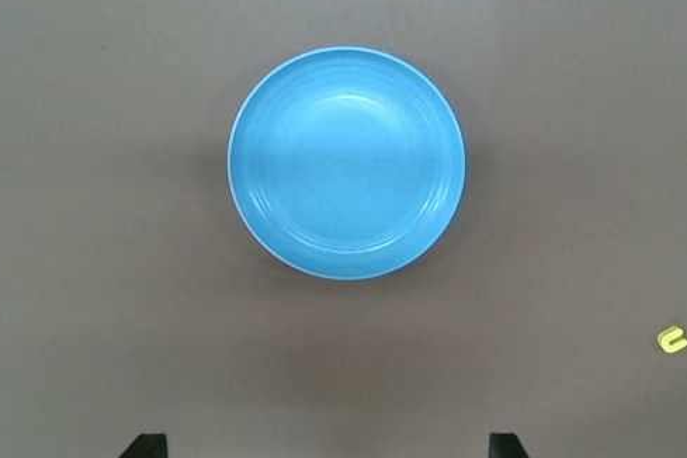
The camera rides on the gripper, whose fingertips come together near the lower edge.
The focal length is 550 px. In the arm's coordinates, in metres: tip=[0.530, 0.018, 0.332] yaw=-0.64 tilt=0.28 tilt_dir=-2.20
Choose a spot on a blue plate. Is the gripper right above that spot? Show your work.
Blue plate: pixel (349, 159)
Going straight down, the gripper lands at: (348, 173)
Gap right in the image ~ 0.001 m
Gap up in the image ~ 0.012 m
Image right, in the arm's axes = (cos(yaw), sin(yaw)) = (cos(-0.64), sin(-0.64)) = (0.802, -0.597)
Image up, in the arm's axes = (-sin(yaw), cos(yaw)) = (0.597, 0.802)
Move = gap right * image right + gap up * image up = 0.001 * (0.802, -0.597) + 0.012 * (0.597, 0.802) = (0.008, 0.009) m
Target = tip + move = (0.530, 0.018) + (0.008, 0.009) = (0.538, 0.027) m
Distance to move = sqrt(0.008**2 + 0.009**2) = 0.012 m
Lined up (within 0.02 m)? 0.012 < 0.02, so yes
